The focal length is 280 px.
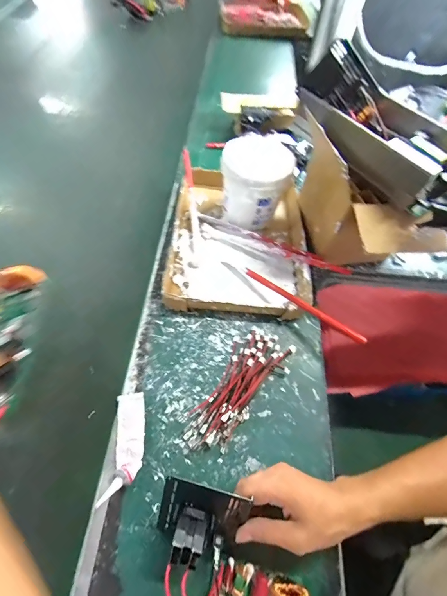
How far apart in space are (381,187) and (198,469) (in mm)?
452

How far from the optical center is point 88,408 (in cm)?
44.3

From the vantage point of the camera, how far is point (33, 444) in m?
0.374

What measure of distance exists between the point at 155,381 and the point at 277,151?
427 millimetres

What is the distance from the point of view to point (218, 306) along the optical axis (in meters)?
0.444

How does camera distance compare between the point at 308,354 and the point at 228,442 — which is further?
the point at 308,354

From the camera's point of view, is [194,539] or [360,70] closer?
[194,539]

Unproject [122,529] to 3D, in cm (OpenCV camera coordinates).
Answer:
(-11.5, 26.1, 31.8)

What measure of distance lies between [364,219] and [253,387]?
10.93 inches

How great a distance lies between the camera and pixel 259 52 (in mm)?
1045

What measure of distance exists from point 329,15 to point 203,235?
2.151 feet

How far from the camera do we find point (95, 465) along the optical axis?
0.414 metres

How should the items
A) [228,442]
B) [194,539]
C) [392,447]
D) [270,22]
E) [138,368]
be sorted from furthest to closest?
[270,22], [392,447], [138,368], [228,442], [194,539]

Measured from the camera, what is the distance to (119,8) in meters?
1.091

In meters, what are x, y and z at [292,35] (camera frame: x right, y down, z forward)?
(0.279, -1.065, 1.151)

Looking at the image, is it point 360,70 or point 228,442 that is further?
point 360,70

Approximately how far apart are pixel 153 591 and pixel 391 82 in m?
1.132

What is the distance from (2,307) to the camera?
37.7cm

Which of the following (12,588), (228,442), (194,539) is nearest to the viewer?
(12,588)

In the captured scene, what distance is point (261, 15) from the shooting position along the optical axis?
1.152 meters

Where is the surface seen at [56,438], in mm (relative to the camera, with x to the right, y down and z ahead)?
(-238, 199, 397)

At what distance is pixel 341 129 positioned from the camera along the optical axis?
0.412 meters

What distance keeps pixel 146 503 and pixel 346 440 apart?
3.024 feet
